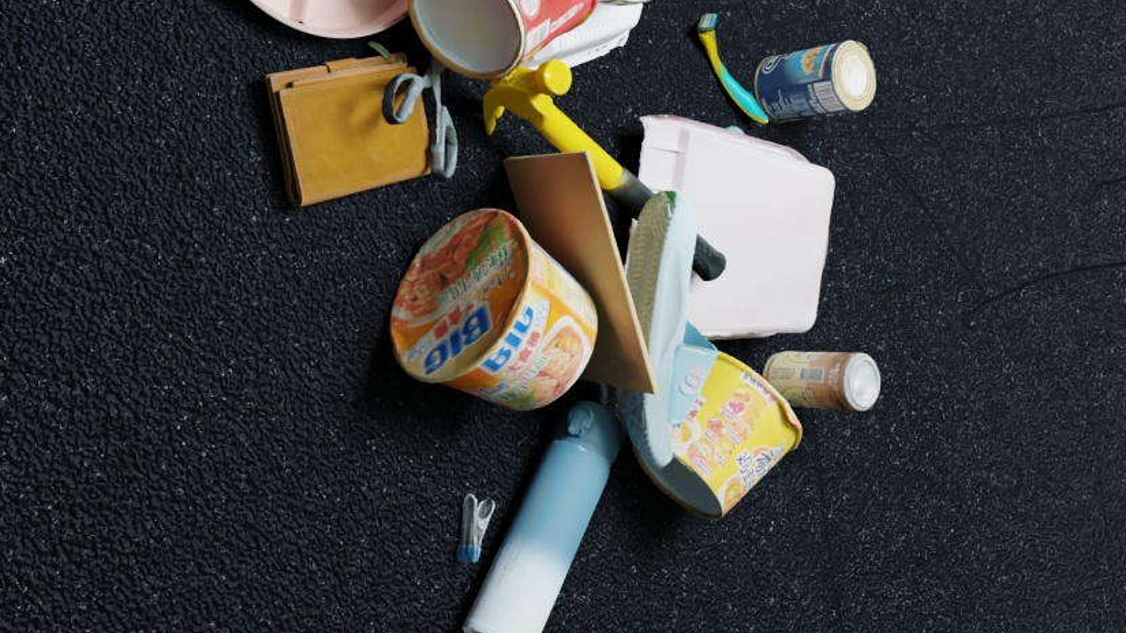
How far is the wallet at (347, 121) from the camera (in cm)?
100.8
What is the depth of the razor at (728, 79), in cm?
132.2
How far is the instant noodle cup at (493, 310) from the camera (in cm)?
103.0
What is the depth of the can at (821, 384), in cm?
131.1
